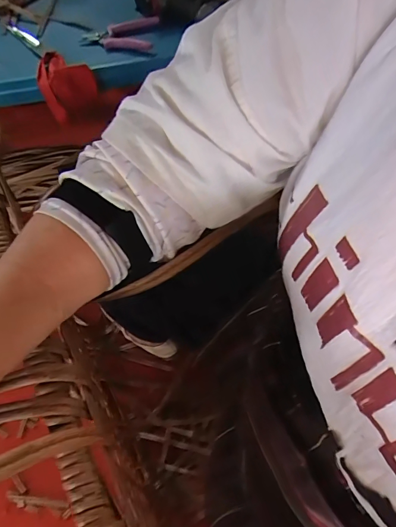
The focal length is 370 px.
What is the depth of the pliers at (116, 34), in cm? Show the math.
Edge pixels: (81, 42), (150, 42)
Real size across the view ≈ 11.3 cm
Size in the image = 150 - 81 = 69 px
Distance = focal length × real size / size in the image = 370 × 11.3 / 69 = 60.6 cm
